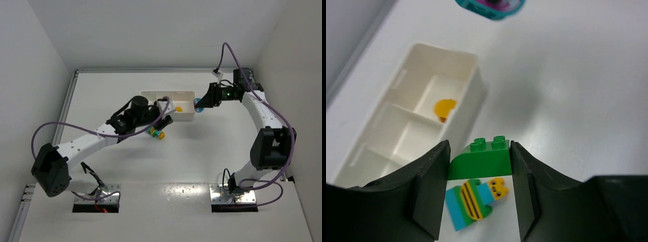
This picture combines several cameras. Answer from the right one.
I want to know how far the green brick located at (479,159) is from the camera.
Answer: roughly 5.3 inches
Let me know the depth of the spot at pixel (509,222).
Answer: roughly 12.4 inches
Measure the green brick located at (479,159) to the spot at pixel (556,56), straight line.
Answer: roughly 12.8 inches
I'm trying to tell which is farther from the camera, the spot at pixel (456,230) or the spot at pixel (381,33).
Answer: the spot at pixel (381,33)
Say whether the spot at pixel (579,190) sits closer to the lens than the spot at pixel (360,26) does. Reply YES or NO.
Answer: YES
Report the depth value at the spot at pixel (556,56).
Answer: roughly 15.2 inches
